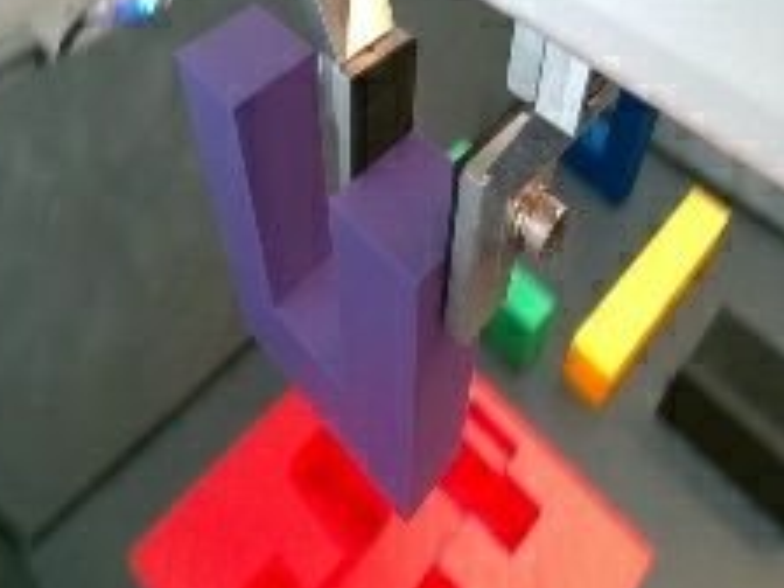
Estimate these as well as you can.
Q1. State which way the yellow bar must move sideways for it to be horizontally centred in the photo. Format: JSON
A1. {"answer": "left"}

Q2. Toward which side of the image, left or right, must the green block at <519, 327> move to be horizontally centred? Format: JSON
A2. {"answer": "left"}

